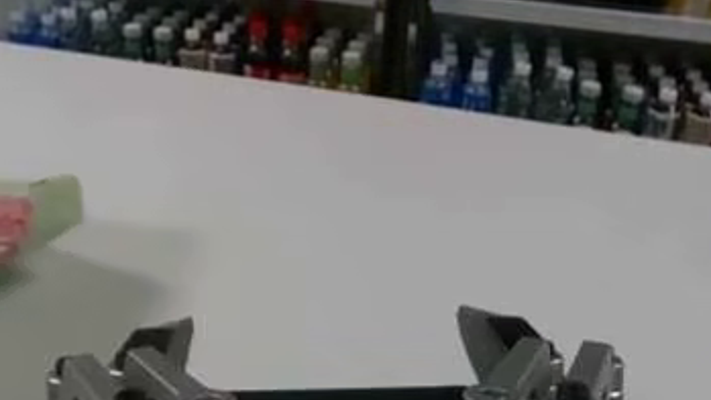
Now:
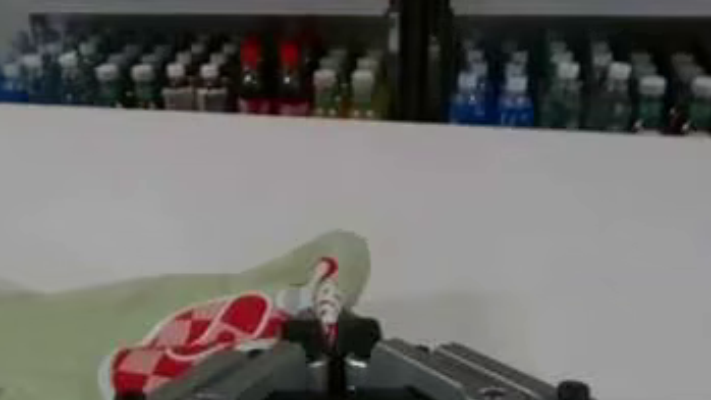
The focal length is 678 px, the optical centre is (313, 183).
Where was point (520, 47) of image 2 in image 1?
[487, 45]
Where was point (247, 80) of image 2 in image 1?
[253, 49]
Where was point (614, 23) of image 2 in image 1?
[566, 33]
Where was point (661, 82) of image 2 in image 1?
[597, 86]
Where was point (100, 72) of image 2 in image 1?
[126, 29]
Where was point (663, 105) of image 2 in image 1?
[597, 105]
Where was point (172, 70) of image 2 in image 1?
[189, 34]
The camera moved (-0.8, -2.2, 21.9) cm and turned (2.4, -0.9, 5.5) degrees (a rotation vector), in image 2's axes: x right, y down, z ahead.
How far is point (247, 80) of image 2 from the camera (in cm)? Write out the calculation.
Same point in image 1: (253, 49)
Lens distortion: small
Corrected for the turn = (253, 49) rotated by (-2.4, 0.9, -5.5) degrees = (253, 84)
Parallax in x = 253 - 247 = 6 px, too small to triangulate
Depth ≈ 123.0 cm
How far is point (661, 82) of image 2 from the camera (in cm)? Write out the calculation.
Same point in image 1: (597, 86)
Lens distortion: small
Corrected for the turn = (597, 86) rotated by (-2.4, 0.9, -5.5) degrees = (599, 87)
Parallax in x = 599 - 661 = -62 px
Pixels from centre = 599 - 313 = 286 px
Depth = (focal length · move right - pixels from centre · move ahead) / parallax = (678 · (-0.8) - 286 · 21.9) / (-62) = (-542.4 - 6263.4) / (-62) = -6805.8 / (-62) = 109.8 cm
